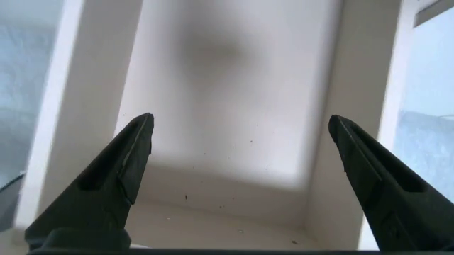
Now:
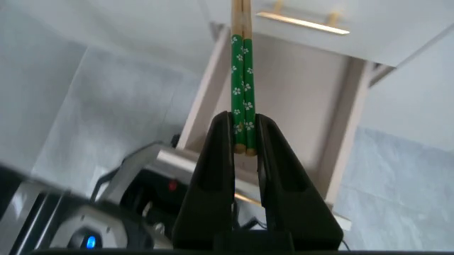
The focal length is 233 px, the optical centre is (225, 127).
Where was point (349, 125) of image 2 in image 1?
[381, 125]
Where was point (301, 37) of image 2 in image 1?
out of view
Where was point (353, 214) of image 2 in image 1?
hidden
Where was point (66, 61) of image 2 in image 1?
out of view
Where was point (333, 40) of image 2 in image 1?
out of view
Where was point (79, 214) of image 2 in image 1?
out of view
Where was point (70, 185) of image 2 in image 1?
out of view
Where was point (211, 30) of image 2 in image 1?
out of view
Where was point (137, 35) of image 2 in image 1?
out of view
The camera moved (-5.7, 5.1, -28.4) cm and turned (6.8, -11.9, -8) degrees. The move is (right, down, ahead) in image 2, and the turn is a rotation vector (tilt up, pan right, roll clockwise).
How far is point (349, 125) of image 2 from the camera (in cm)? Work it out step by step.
In image 1: (381, 125)
Lens distortion: small
Corrected for the turn = (381, 125) rotated by (-6.8, 11.9, 8) degrees = (463, 185)
Disparity in x = 463 - 349 = 114 px
Pixels from centre = 463 - 225 = 238 px
Depth = (focal length × move right - pixels from centre × move ahead) / disparity = (233 × (-5.7) - 238 × (-28.4)) / 114 = (-1328.1 - (-6759.2)) / 114 = 5431.1 / 114 = 47.6 cm
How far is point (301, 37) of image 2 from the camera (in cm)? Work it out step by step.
In image 1: out of view, so can't triangulate
Depth ≈ 45.6 cm
